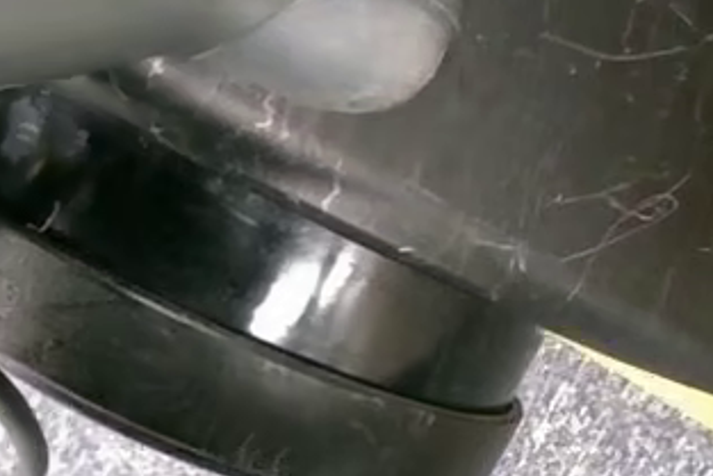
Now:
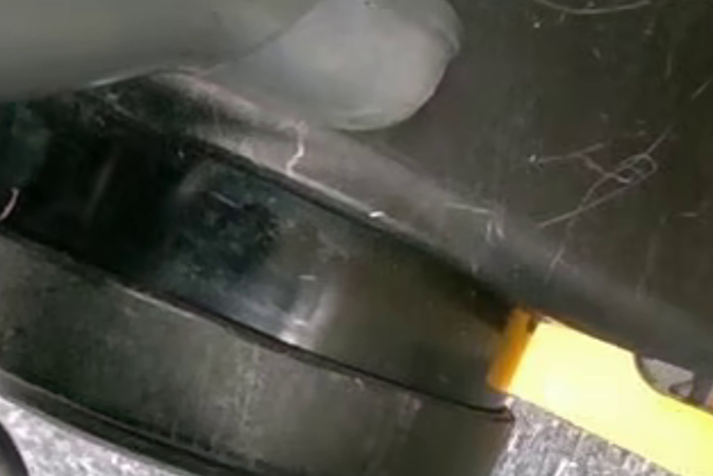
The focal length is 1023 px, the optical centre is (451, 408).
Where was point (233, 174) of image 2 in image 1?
[268, 205]
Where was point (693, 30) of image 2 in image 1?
out of view
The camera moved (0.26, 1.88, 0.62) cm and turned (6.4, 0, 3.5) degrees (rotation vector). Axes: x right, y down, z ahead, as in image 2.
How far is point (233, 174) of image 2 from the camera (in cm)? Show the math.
In image 1: (268, 205)
Lens distortion: small
Corrected for the turn = (268, 205) rotated by (-6.4, 0, -3.5) degrees = (262, 333)
Disparity in y = 333 - 174 = 159 px
Pixels from centre = 333 - 408 = -75 px
Depth = (focal length × move down - pixels from centre × move ahead) / disparity = (1023 × 1.88 - (-75) × 0.62) / 159 = (1923.24 - (-46.5)) / 159 = 1969.74 / 159 = 12.4 cm
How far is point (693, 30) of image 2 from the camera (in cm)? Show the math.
In image 1: out of view, so can't triangulate
Depth by eye ≈ 13.7 cm
